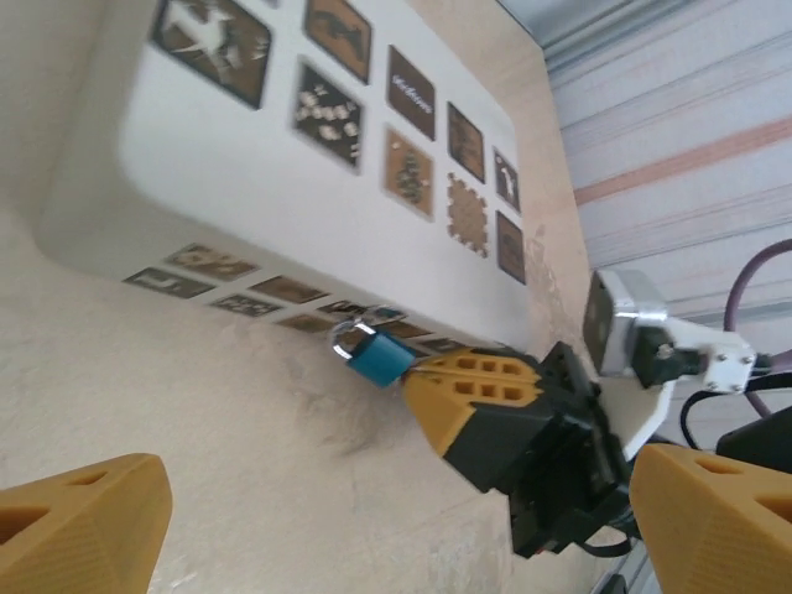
Q1. Measure the width of the padlock at (380,358) from the image.
A1. 23 mm

Q2. Let me know the length of the padlock at (380,358).
A2. 40 mm

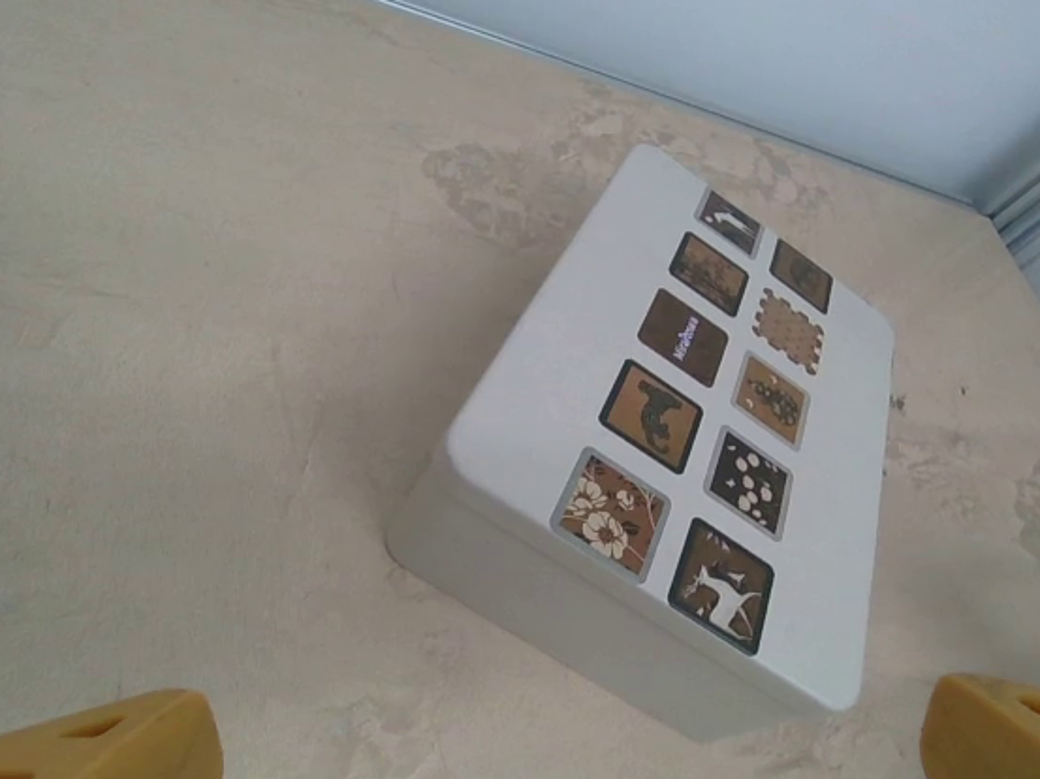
Q3. Measure the width of the white box at (550,554) from the image.
A3. 177 mm

